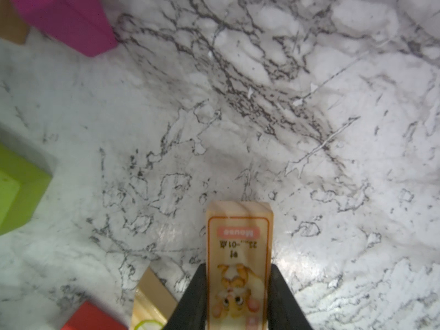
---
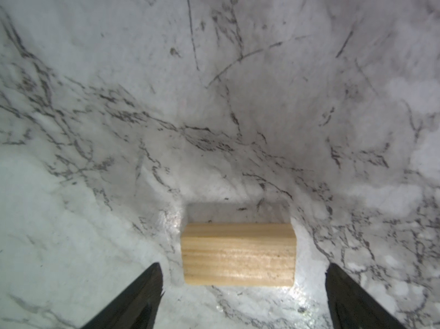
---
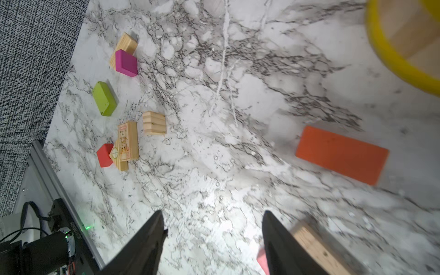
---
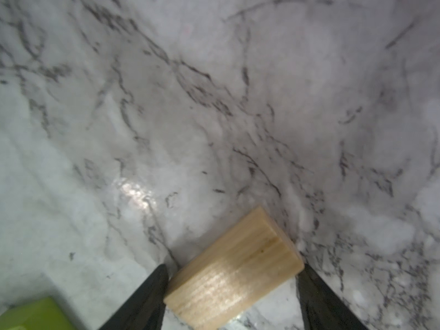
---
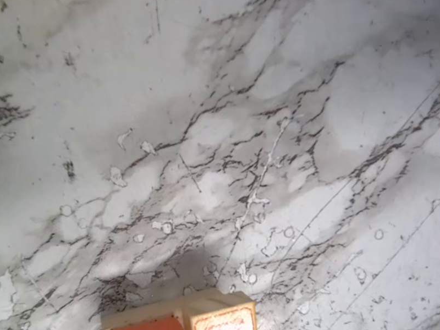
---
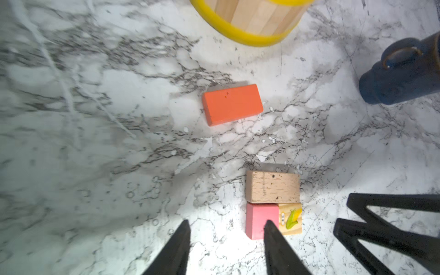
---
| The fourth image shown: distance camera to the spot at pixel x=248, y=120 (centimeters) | 7.7 |
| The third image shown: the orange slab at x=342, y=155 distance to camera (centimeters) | 13.2 |
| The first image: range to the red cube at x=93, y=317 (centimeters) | 10.7 |
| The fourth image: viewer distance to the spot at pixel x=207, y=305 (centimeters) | 8.4 |
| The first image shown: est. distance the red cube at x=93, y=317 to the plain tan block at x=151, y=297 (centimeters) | 4.1 |
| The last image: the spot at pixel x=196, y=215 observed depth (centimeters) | 14.6 |
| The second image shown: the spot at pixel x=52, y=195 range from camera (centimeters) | 11.8 |
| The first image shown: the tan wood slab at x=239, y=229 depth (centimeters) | 7.8 |
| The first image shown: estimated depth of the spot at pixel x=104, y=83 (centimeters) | 9.5 |
